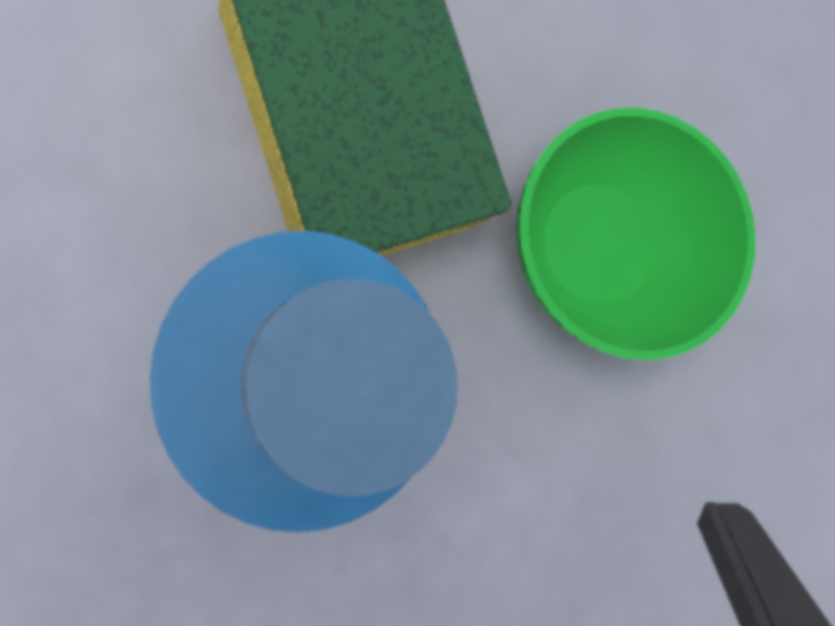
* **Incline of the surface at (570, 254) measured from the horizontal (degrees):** 0°
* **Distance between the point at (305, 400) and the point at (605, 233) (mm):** 225 millimeters
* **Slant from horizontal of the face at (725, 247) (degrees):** 70°
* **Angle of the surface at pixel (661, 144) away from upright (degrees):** 22°
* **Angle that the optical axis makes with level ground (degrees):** 74°
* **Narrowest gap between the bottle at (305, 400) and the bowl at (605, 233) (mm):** 61 millimeters
